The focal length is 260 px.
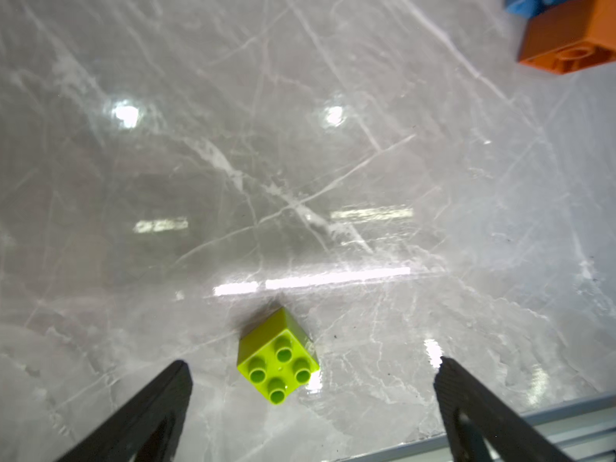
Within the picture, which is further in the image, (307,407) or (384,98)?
(307,407)

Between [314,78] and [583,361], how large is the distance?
0.295 m

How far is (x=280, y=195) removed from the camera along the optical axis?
0.428 ft

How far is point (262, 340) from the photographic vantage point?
13.4 cm

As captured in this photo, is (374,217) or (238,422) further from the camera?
(238,422)

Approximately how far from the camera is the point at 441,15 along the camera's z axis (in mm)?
122

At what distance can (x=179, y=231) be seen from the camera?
12.7cm

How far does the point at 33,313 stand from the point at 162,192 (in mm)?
81

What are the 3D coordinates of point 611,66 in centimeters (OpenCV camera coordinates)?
(17.7, -9.0, 14.5)

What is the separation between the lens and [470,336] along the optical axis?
0.587ft

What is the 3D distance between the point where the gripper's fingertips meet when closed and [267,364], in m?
0.045

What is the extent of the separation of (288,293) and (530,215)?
160mm

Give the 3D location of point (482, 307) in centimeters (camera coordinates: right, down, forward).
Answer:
(11.9, 4.8, 17.4)

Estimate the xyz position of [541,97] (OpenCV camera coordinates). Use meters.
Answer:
(0.133, -0.071, 0.142)

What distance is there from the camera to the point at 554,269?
0.581 feet

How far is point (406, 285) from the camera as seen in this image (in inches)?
6.23

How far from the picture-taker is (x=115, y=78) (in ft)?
0.350

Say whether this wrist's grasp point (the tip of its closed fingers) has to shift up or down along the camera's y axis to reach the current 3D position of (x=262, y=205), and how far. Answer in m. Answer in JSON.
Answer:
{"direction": "up", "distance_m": 0.061}

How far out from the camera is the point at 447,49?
0.126m

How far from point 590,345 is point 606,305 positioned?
0.034 m

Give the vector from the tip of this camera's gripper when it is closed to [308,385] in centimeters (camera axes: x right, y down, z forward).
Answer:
(-0.3, 4.2, 6.9)

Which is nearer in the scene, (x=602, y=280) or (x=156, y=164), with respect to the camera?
(x=156, y=164)

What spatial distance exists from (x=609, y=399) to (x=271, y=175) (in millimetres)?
361

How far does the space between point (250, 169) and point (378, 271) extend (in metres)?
0.090

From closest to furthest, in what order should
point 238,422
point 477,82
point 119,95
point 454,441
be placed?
1. point 454,441
2. point 119,95
3. point 477,82
4. point 238,422

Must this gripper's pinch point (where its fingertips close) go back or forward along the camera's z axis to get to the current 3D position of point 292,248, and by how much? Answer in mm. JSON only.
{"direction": "forward", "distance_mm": 43}

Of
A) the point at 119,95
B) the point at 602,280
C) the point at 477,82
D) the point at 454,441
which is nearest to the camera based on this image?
the point at 454,441
